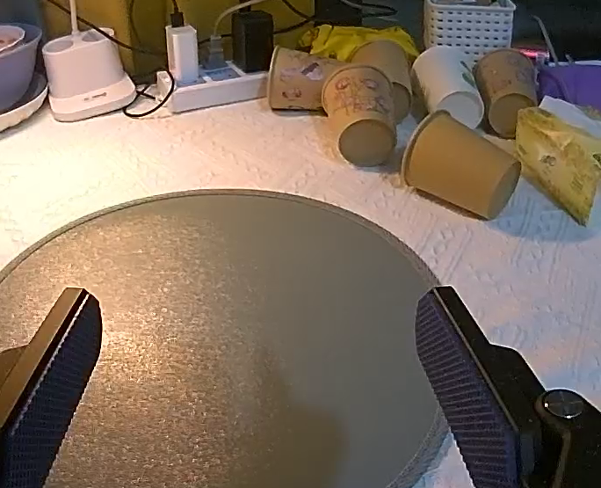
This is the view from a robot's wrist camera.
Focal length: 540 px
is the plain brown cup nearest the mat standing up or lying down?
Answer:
lying on its side
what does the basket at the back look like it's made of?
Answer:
it looks like it's made of white plastic.
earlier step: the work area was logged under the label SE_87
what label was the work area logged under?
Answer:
the work area was logged under SE_87.
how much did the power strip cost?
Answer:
can't tell from the photo
How far from the camera would you say the round grey mat seen at [206, 347] is?
Answer:
31.4 centimeters.
